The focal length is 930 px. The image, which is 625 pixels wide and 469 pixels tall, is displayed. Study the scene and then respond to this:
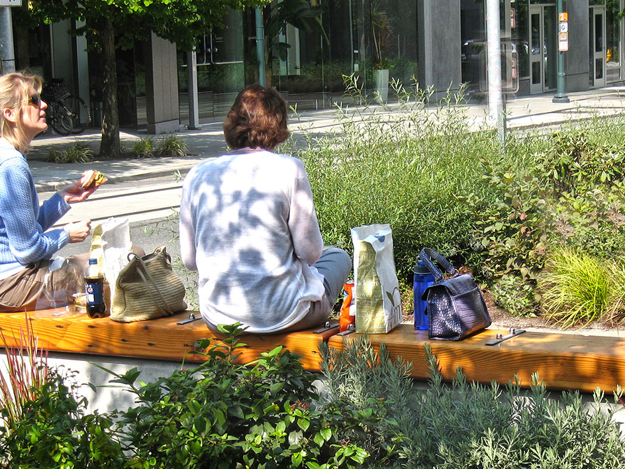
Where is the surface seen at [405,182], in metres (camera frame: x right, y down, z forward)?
(0.61, -0.34, 6.09)

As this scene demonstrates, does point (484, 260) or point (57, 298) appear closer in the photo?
point (57, 298)

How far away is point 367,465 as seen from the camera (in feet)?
9.82

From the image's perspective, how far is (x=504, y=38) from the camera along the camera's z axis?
102 feet

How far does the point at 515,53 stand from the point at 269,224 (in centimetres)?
2808

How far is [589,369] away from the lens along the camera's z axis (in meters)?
3.17

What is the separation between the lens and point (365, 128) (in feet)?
22.5

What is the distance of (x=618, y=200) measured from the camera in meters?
6.43

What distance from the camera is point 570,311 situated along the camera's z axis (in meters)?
5.35

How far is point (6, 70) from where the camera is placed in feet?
47.5

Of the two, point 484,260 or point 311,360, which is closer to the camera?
point 311,360

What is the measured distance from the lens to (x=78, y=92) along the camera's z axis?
2262 cm

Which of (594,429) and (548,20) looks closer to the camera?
(594,429)

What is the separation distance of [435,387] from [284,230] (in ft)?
2.84

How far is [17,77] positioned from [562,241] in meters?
3.53

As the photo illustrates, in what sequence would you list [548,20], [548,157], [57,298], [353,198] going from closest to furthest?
[57,298]
[353,198]
[548,157]
[548,20]

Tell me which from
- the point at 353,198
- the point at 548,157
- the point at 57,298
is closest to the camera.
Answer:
the point at 57,298

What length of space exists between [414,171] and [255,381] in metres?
3.48

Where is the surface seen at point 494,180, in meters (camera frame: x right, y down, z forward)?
(1.17, -0.35, 5.94)

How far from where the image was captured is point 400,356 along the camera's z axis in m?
3.49

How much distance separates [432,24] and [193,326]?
84.0ft

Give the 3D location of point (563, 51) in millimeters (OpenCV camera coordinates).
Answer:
(7565, -5512, 27926)

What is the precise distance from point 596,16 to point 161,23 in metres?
23.4
